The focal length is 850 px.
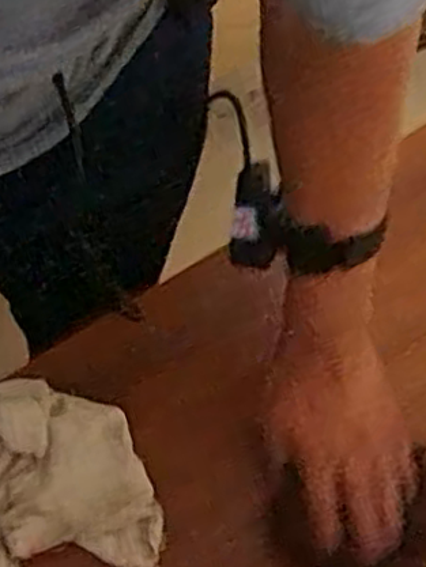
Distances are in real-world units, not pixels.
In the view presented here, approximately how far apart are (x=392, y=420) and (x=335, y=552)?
104 millimetres

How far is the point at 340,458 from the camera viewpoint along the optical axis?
0.612 m

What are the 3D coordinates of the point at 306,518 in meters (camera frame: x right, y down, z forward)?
(0.069, 0.174, 0.623)

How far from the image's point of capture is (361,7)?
366 mm

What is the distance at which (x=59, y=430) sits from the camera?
0.621 meters

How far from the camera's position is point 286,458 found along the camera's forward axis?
0.634m

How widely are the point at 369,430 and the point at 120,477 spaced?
18.3 cm

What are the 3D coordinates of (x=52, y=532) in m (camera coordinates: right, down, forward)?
(-0.117, 0.183, 0.603)

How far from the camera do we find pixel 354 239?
0.565 metres

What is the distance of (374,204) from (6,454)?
30.4 centimetres

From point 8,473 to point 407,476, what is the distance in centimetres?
29.2

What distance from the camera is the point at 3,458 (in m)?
0.599

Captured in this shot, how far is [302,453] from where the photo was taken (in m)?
0.624

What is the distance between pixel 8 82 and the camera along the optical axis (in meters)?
0.453

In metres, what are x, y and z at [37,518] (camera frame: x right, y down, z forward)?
(-0.128, 0.172, 0.601)

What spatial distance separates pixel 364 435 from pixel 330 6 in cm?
32.9

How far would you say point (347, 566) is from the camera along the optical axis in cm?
60.5
